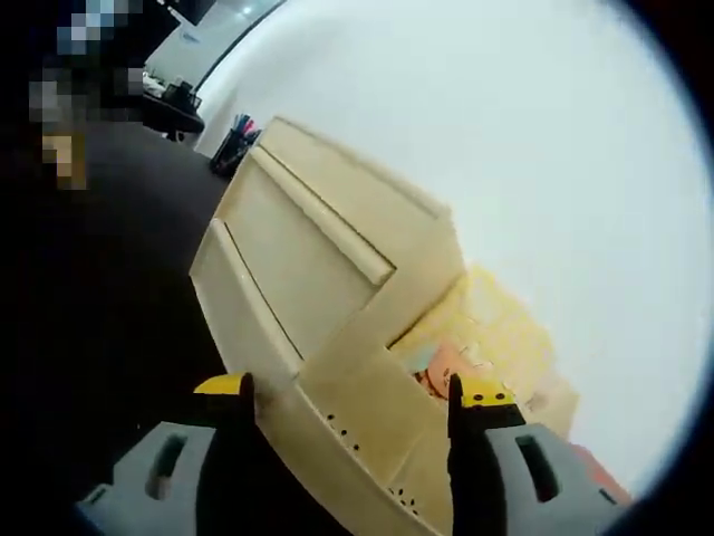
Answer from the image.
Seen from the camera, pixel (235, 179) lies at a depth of 0.142 m.
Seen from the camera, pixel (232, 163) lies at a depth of 0.431 m.
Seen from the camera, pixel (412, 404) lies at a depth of 0.127 m.
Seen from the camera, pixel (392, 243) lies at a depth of 0.080 m.
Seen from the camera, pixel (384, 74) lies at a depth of 0.345 m.
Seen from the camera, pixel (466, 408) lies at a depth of 0.078 m.
